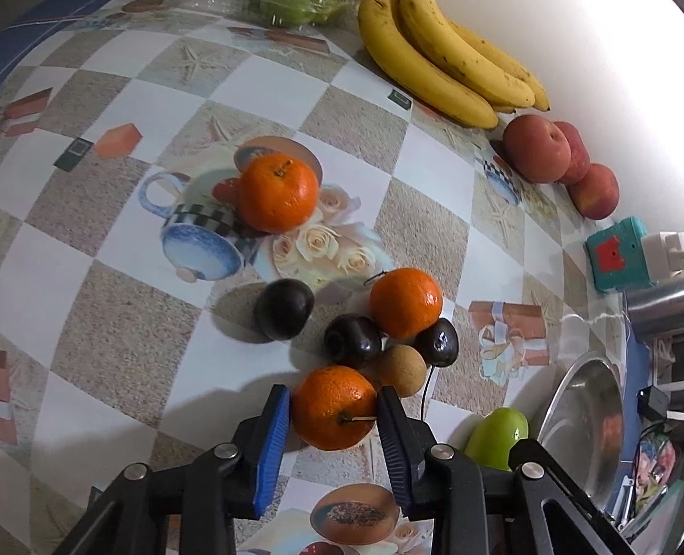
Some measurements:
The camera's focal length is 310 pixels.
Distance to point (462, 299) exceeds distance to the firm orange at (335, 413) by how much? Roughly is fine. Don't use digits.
seventy-nine millimetres
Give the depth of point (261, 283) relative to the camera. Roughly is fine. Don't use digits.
one hundred forty-seven millimetres
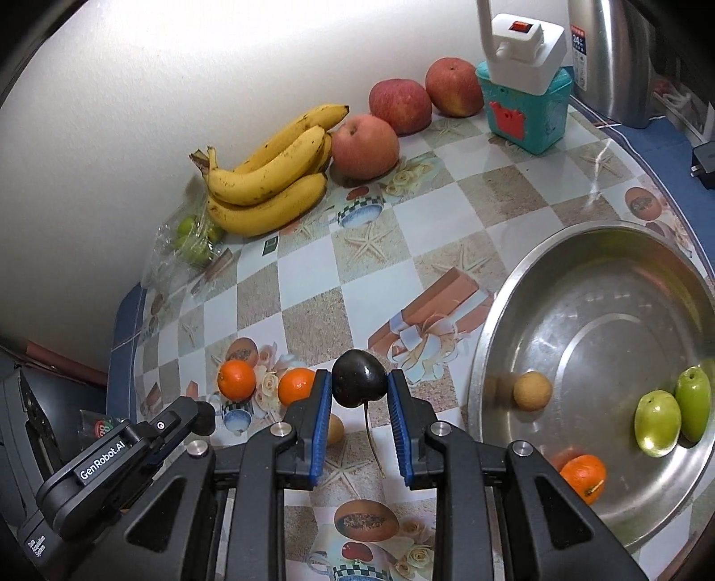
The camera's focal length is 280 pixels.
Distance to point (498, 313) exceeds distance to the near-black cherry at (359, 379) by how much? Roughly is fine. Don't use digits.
thirty-two millimetres
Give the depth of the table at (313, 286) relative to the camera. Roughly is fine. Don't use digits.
two hundred fifty-four millimetres
